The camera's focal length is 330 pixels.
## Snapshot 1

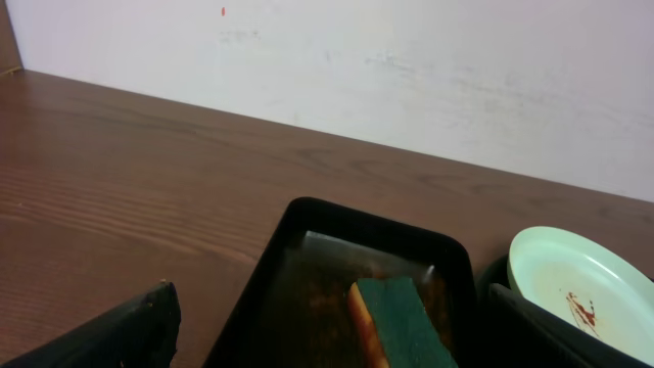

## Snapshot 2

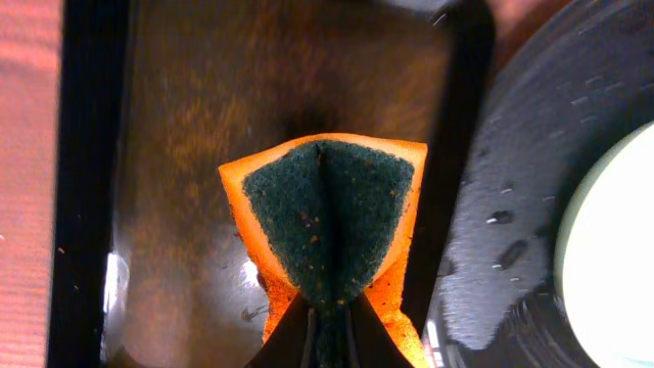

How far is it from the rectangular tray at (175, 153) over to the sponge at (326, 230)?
13.4 cm
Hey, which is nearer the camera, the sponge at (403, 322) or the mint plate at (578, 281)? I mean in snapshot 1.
The sponge
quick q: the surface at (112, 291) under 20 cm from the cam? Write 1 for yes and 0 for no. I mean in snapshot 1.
0
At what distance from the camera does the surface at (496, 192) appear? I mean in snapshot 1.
54.5 cm
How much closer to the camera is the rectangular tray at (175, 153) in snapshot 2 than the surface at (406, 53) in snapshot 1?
33.3 cm
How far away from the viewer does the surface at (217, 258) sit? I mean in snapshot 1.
31.2 cm
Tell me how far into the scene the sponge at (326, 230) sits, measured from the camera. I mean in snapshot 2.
8.5 cm
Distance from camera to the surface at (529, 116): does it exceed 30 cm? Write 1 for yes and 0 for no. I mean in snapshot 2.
0
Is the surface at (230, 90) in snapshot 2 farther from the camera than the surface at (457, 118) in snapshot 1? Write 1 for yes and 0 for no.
0
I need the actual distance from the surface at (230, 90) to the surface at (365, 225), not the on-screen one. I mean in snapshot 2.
13.0 cm
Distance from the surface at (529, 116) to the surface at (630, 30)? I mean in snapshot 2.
7.1 cm
